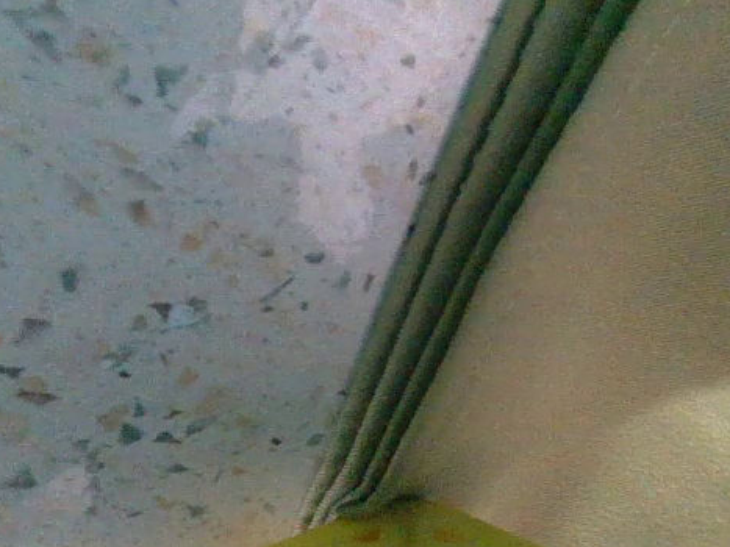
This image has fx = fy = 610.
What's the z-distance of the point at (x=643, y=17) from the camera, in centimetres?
Around 6.8 centimetres.
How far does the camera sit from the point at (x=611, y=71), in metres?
Somewhere near 0.069 metres.
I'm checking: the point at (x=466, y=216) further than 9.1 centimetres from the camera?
nope
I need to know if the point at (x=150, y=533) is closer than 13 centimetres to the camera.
yep
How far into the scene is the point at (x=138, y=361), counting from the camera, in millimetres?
Around 65 millimetres.
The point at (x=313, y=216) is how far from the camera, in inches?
The point at (x=313, y=216) sits about 2.6 inches away.
